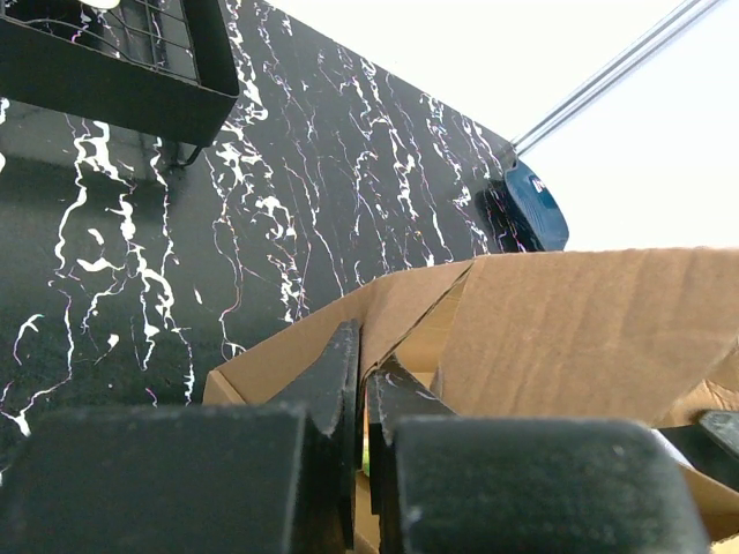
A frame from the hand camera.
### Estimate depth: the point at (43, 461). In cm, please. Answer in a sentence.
The z-distance from the camera to the point at (43, 461) is 3.8cm.

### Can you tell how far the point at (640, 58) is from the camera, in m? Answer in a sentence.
Seen from the camera, the point at (640, 58) lies at a depth of 0.768m.

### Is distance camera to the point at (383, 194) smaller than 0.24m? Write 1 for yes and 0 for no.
0

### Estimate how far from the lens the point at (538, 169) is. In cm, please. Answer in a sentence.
The camera is separated from the point at (538, 169) by 90.3cm.

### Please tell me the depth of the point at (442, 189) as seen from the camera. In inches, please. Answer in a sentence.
The point at (442, 189) is at a depth of 23.4in.

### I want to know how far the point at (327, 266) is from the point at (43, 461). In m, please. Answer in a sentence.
The point at (43, 461) lies at a distance from the point at (327, 266) of about 0.349m.

